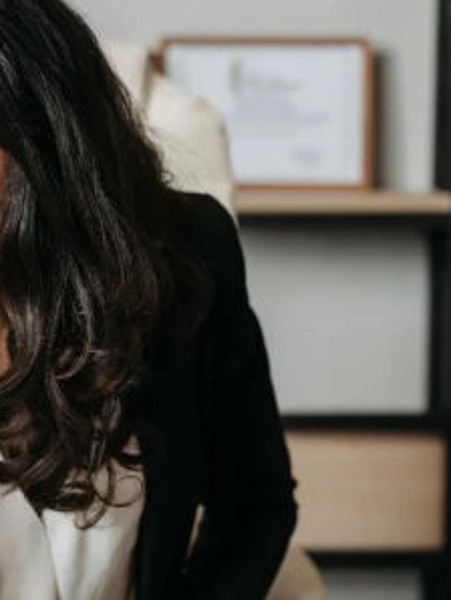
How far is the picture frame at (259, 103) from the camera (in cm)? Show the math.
Opposite edges: (160, 63), (374, 63)
Physical size ≈ 36.4 cm
Size in the image = 374 − 160 = 214 px
Focal length ≈ 1610 px
Depth = focal length × physical size / size in the image = 1610 × 36.4 / 214 = 273.9 cm
